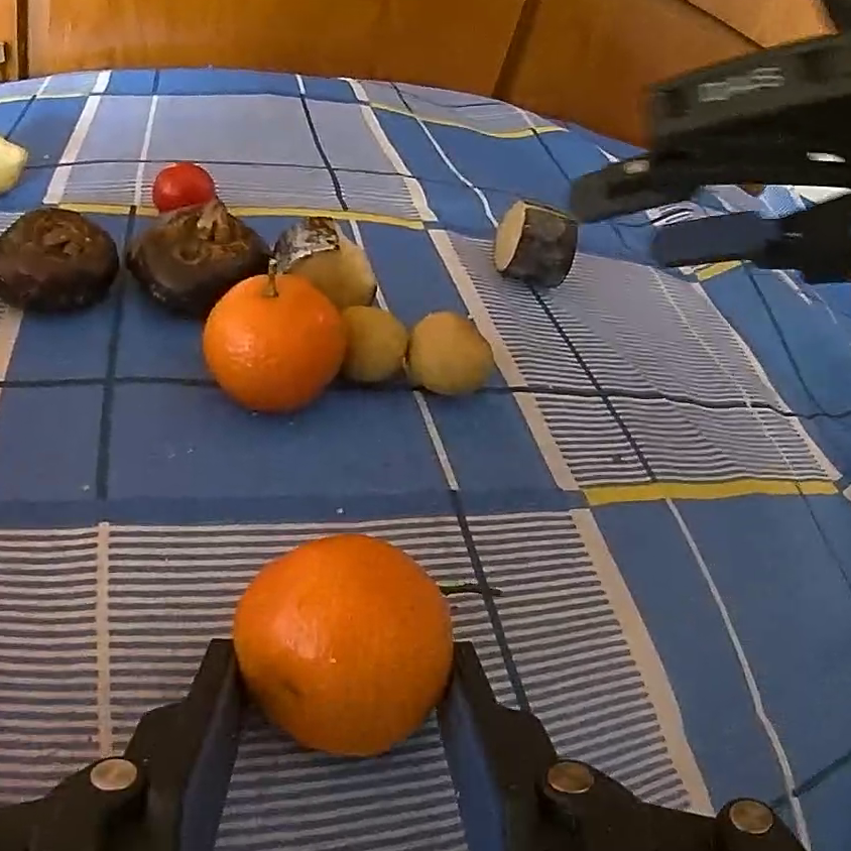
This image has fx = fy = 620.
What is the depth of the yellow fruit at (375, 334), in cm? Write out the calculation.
Real span ~ 2.3 cm
Opposite edges: (375, 308), (375, 382)
Apparent span = 382 - 308 = 74 px
Distance = focal length * real span / apparent span = 620 * 2.3 / 74 = 19.3 cm
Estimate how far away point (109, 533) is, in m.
0.142
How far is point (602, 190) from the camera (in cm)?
18.1
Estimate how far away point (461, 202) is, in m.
0.289
